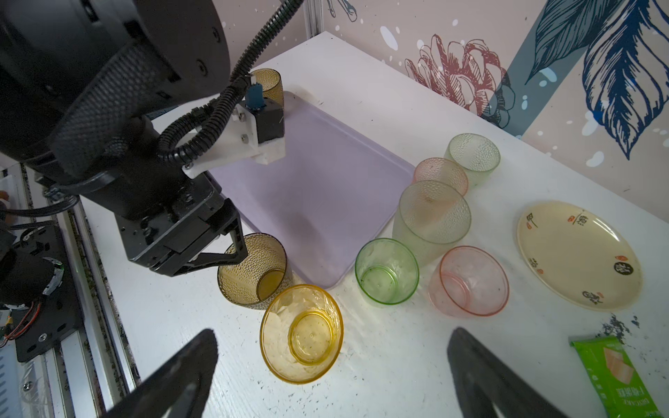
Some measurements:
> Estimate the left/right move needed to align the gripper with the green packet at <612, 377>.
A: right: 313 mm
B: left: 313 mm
A: right: 313 mm
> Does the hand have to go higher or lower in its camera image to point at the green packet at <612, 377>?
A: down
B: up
A: down
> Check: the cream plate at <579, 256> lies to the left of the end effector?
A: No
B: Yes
A: No
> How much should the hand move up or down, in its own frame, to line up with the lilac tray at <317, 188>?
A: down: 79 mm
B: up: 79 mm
A: down: 79 mm
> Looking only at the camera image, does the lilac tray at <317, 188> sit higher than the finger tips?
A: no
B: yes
B: yes
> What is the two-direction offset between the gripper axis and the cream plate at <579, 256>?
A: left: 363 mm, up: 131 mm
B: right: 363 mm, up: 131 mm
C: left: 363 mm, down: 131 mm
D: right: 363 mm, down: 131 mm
D: right: 363 mm, down: 131 mm
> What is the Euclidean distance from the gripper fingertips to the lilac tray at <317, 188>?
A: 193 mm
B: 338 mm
B: 338 mm
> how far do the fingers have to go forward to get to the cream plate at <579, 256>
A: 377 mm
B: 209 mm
B: 209 mm
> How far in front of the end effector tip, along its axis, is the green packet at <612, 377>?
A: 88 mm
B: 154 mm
A: 88 mm
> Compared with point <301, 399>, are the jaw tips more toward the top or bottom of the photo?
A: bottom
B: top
B: top
